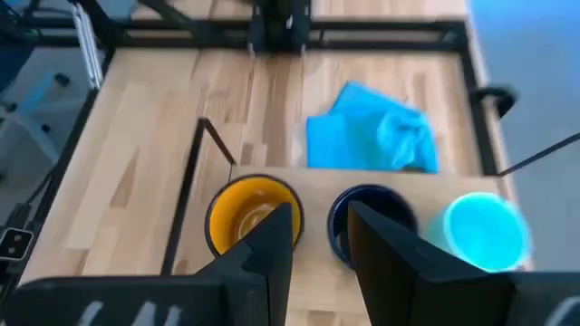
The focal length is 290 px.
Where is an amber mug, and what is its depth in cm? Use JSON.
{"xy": [245, 210], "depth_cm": 37.8}
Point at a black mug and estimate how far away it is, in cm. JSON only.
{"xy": [388, 201], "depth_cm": 34.6}
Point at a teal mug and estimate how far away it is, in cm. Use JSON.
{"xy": [484, 230], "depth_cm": 35.0}
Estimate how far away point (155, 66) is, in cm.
60.7
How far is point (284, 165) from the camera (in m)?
0.501
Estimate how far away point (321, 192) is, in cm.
43.3
